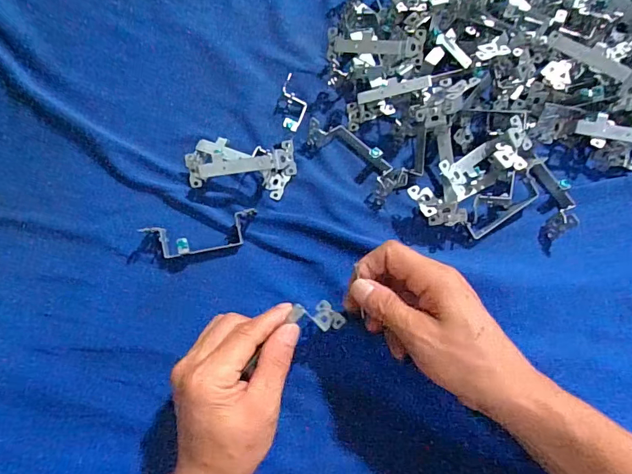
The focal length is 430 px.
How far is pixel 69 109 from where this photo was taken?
46.5 centimetres

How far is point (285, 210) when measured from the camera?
0.41 metres

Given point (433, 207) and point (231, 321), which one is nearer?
point (231, 321)

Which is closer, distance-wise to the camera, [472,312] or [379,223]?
[472,312]

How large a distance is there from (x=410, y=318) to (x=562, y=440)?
4.52 inches

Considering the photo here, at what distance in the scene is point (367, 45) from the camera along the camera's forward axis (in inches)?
16.88

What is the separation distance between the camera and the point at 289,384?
1.204 feet

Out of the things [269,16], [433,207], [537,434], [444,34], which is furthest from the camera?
[269,16]

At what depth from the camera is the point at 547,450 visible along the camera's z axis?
0.28 m

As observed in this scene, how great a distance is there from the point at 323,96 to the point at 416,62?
0.10 m

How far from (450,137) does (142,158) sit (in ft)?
1.00

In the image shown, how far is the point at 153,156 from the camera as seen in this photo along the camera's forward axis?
435 mm

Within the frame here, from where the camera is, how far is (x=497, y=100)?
1.343 ft

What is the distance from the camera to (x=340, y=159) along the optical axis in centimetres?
42.8

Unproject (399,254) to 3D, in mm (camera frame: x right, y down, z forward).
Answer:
(59, 13, 302)

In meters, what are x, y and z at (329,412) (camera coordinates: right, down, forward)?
(0.011, 0.150, 0.367)

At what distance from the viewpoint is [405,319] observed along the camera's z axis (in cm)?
28.8

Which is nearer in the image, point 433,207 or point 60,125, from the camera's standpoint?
point 433,207

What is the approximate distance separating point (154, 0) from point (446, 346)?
1.705ft

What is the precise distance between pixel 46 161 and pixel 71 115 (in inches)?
2.33

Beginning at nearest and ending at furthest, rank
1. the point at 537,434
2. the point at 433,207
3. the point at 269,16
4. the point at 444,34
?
the point at 537,434 → the point at 433,207 → the point at 444,34 → the point at 269,16

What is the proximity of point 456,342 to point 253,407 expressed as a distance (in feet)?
0.46

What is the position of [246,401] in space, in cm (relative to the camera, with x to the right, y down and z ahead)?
(-4.6, 10.9, 28.4)
